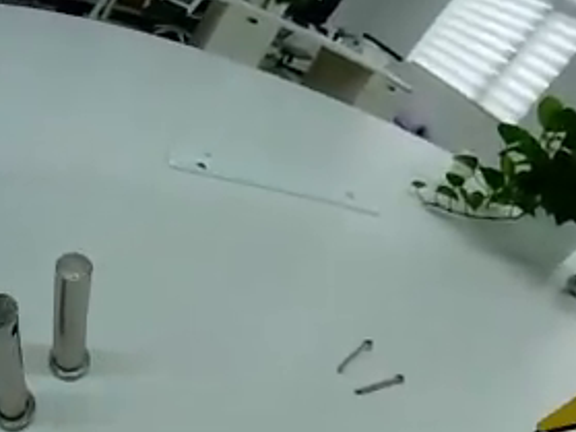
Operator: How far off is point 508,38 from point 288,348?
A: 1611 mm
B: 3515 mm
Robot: B
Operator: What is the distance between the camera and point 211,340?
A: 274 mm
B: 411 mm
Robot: A
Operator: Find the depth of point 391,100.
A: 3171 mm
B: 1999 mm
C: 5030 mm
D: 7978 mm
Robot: A
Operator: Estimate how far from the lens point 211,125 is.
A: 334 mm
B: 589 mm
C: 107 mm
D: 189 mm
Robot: B
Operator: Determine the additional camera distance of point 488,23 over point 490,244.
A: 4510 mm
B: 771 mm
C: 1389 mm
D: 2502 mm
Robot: D
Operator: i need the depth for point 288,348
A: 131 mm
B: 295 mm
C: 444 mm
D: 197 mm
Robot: B
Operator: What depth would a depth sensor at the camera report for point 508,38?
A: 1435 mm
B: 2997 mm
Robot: B
